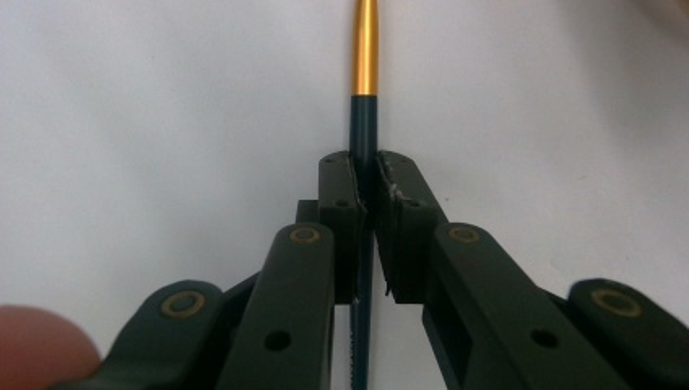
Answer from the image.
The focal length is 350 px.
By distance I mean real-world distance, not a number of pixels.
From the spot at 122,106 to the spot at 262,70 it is 4.2 centimetres.
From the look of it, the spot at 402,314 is 11.2 centimetres from the camera.
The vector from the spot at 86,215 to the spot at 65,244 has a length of 1.2 centimetres.
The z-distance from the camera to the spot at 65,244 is 11.0 centimetres.
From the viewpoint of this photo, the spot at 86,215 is 10.8 centimetres away.
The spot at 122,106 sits 10.2 centimetres from the camera.
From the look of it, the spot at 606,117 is 9.9 centimetres from the camera.
